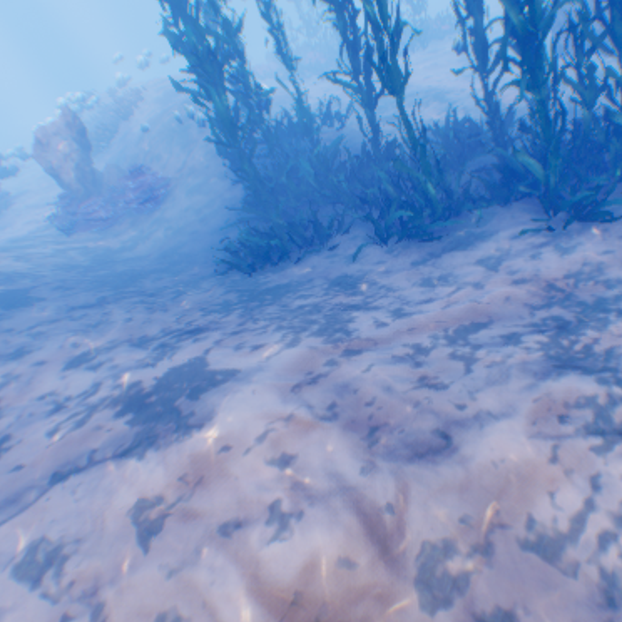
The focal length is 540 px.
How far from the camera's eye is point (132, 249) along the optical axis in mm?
12956

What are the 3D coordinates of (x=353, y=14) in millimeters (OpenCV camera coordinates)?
(756, -5008, 8932)

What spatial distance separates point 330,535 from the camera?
391 cm

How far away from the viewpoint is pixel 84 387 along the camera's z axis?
21.1 feet

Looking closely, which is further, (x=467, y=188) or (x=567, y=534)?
(x=467, y=188)

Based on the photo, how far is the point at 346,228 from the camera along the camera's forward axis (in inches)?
393

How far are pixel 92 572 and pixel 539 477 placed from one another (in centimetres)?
344

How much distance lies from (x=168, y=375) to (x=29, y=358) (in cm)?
263

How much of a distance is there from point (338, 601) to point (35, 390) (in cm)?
463

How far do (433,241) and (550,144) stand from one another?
2.29 meters

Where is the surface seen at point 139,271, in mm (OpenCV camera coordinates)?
(-3272, -783, 11042)

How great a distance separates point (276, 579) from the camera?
385 cm

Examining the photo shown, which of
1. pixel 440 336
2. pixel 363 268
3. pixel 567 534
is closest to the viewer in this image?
pixel 567 534

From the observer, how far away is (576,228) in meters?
7.44

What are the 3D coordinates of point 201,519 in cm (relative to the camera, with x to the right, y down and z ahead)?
(-80, 157, 422)

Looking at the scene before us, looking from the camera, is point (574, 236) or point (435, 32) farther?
point (435, 32)

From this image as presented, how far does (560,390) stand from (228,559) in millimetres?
3053

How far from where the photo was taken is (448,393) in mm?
4618

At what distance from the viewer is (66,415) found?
5938 millimetres

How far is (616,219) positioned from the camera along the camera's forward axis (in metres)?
7.11

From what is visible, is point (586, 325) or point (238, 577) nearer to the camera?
point (238, 577)

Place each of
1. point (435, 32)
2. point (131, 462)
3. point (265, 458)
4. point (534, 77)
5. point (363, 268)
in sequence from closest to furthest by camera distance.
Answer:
point (265, 458)
point (131, 462)
point (534, 77)
point (363, 268)
point (435, 32)

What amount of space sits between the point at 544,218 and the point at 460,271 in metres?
1.82
